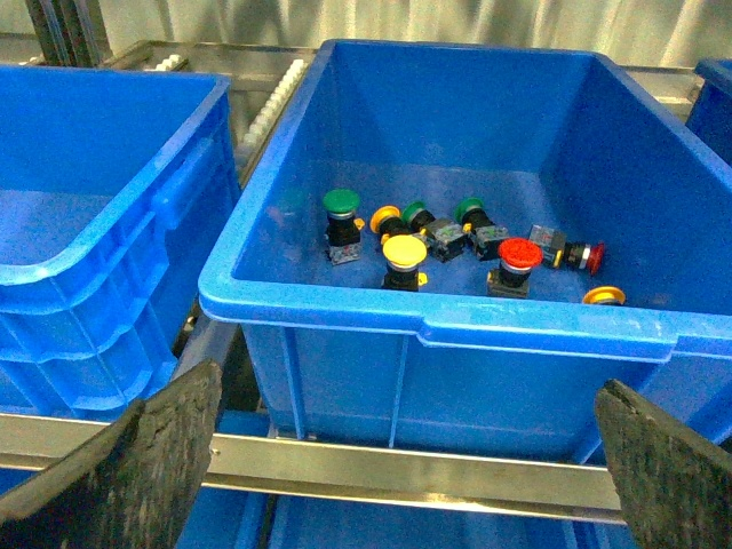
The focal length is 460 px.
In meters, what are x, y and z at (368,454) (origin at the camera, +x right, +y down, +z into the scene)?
(0.002, 0.123, 0.323)

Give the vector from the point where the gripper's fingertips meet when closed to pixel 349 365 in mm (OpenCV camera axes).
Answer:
(-19, 29, 173)

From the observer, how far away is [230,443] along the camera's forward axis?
0.317 meters

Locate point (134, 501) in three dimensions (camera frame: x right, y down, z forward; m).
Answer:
(-0.035, 0.034, 0.069)

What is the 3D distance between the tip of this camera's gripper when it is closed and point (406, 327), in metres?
0.122

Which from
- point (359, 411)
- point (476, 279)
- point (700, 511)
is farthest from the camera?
point (476, 279)

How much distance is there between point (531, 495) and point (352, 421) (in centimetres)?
13.7

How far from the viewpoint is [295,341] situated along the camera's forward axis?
25.9 centimetres

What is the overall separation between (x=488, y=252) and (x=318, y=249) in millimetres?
192

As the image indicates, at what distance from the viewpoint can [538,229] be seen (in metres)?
0.512

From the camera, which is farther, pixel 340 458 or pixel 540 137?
pixel 540 137

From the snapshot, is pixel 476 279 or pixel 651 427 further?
pixel 476 279

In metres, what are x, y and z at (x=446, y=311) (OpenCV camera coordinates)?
(0.039, 0.014, 0.220)

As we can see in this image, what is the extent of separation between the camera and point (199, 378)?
9.2cm

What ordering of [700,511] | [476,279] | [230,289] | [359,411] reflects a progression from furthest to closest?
[476,279], [359,411], [230,289], [700,511]

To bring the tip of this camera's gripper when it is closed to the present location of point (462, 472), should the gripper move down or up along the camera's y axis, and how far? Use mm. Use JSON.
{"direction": "down", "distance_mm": 115}

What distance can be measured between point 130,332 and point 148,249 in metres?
0.060

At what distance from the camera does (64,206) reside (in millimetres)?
577

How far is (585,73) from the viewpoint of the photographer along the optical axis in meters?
0.576

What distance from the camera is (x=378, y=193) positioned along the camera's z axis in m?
0.622

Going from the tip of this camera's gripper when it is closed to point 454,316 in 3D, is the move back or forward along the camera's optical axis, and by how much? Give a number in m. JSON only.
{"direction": "forward", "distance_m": 0.115}

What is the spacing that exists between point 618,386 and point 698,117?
2.237ft

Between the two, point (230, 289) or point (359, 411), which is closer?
point (230, 289)

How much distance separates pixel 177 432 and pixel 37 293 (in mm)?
225

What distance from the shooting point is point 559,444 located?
1.070 ft

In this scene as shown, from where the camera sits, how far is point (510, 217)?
584 millimetres
